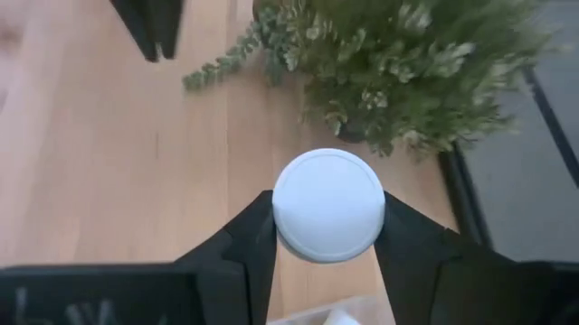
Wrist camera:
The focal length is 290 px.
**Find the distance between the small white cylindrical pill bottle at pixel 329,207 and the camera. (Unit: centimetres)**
~9.0 centimetres

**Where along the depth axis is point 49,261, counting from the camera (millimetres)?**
~264 millimetres

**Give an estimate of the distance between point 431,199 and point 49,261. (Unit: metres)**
~0.382 metres

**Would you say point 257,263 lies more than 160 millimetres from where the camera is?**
no

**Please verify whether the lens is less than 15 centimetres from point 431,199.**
no

